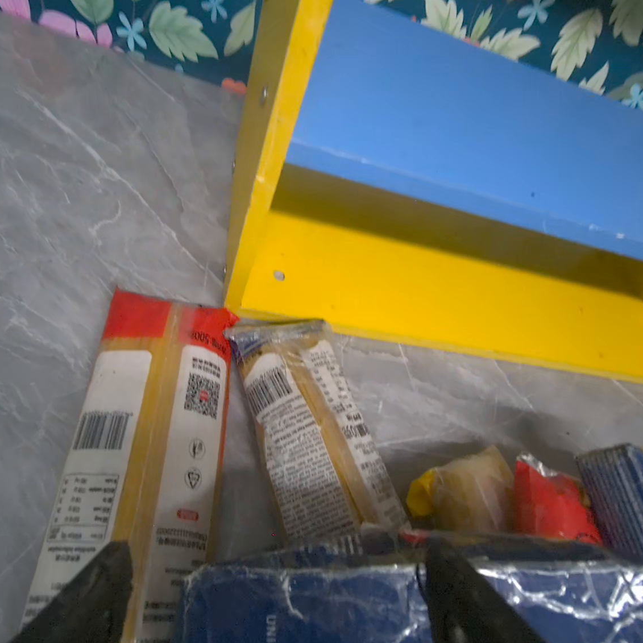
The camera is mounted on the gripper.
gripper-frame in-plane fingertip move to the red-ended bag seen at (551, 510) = 164 mm to the right / 97 mm down
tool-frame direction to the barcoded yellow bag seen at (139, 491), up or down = down
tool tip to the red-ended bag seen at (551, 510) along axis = 99 mm
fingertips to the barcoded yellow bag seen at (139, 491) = 124 mm
